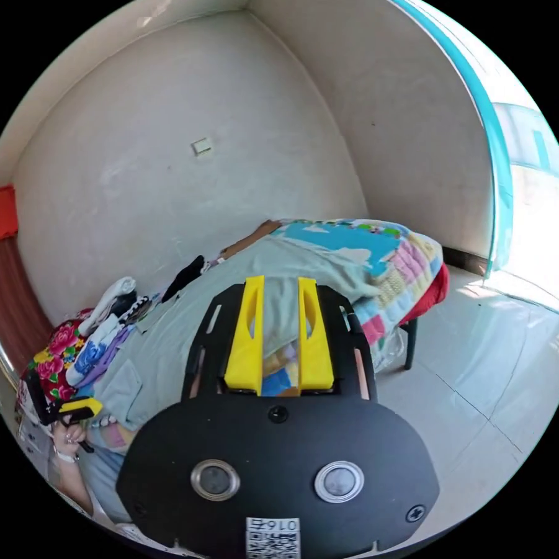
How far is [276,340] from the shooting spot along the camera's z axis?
27.2 cm

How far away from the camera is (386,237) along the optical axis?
0.38m

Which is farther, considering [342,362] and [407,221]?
[407,221]

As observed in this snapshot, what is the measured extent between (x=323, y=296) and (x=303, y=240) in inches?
20.73

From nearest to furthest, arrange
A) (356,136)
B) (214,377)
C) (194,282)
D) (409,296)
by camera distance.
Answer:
(214,377) < (409,296) < (194,282) < (356,136)

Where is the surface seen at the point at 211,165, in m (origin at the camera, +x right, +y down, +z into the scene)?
(-0.531, -0.902, 1.154)

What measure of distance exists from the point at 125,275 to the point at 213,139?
134.9 cm

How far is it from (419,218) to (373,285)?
148.1cm

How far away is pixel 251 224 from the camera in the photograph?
1.44 meters

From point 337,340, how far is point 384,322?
10.18 inches

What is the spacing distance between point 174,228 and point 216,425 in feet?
4.96

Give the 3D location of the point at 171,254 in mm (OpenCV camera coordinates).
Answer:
(-891, -207, 1279)

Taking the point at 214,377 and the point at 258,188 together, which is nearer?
the point at 214,377

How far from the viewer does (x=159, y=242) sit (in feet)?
3.98

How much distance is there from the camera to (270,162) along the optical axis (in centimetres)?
129.4

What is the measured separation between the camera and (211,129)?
1041mm

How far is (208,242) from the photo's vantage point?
136.2cm

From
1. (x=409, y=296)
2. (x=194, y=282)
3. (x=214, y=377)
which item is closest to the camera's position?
(x=214, y=377)

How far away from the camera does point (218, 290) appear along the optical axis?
2.171 feet

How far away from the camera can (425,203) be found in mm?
1061

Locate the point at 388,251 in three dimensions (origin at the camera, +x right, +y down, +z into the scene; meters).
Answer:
(0.232, -0.060, 0.331)

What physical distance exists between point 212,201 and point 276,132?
2.719ft

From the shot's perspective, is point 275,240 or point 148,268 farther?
point 148,268
